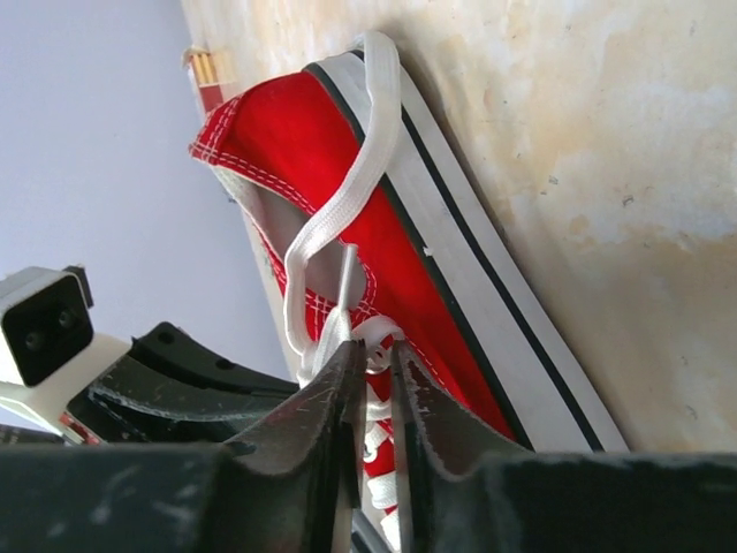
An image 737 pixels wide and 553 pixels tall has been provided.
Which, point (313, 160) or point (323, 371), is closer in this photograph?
point (323, 371)

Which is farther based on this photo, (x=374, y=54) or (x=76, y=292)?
(x=76, y=292)

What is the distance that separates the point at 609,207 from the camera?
107 mm

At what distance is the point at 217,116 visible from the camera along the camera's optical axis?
0.184 meters

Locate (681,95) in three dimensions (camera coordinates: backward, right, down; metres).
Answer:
(-0.086, 0.056, -0.032)

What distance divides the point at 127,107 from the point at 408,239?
0.628 m

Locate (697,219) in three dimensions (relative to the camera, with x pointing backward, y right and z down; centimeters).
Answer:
(-8.9, 6.1, -1.1)

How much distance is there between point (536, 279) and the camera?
5.44 inches

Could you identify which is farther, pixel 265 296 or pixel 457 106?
pixel 265 296

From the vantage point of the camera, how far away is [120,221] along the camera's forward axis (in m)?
0.645

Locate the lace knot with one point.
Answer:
[362, 332]

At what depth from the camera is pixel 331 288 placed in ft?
0.550

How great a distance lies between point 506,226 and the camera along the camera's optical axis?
0.473 ft

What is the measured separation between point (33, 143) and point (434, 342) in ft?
2.161

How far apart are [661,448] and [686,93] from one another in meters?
0.078

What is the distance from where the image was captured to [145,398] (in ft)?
0.719

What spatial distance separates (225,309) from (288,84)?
1.833 ft

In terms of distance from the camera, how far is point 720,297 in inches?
3.50
